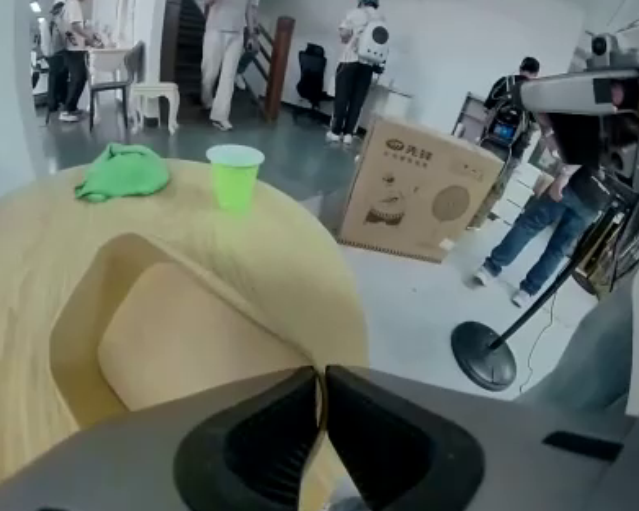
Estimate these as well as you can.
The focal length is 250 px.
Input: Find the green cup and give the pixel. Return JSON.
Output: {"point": [234, 177]}
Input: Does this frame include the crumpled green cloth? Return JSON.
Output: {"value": true}
